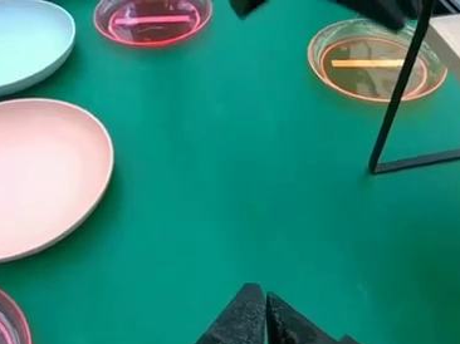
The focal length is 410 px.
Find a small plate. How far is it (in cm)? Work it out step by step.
Pixel: (136, 23)
Edges: (94, 23), (205, 23)
Apparent size = 205 - 94 = 111 px
True size ≈ 14.0 cm
Distance = focal length × true size / apparent size = 410 × 14.0 / 111 = 51.7 cm
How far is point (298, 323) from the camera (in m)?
0.08
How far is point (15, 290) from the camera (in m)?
0.32
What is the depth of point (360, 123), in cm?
41.7
